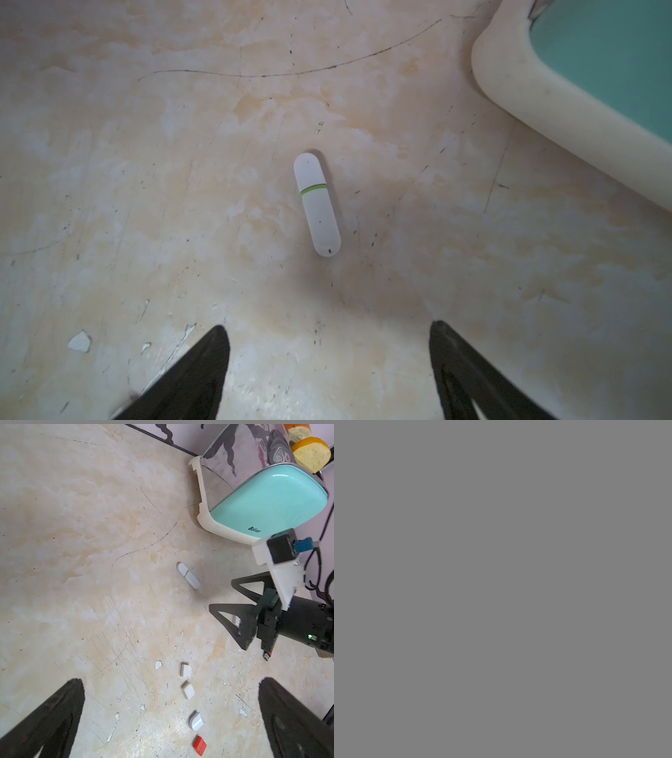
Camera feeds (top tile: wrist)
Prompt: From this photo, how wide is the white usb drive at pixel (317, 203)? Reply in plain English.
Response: In reality, the white usb drive at pixel (317, 203) is 1.7 centimeters wide.

